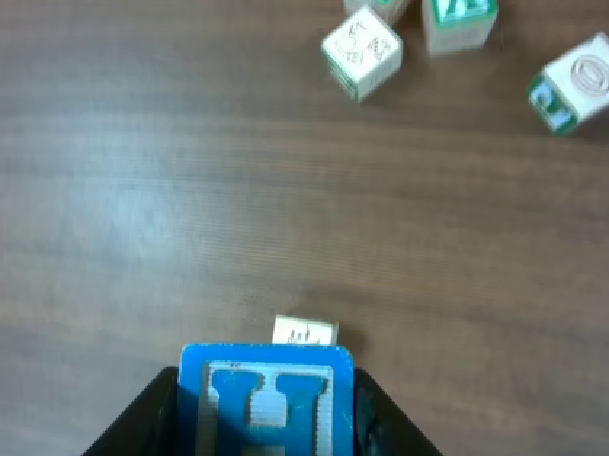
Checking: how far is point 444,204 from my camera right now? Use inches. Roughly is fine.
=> About 10 inches
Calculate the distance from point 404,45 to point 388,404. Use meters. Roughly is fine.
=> About 0.24 meters
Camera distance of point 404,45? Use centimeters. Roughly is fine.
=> About 27 centimeters
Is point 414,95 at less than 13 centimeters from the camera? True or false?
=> False
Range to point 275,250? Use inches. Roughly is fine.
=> About 11 inches
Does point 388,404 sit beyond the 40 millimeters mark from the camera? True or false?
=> True
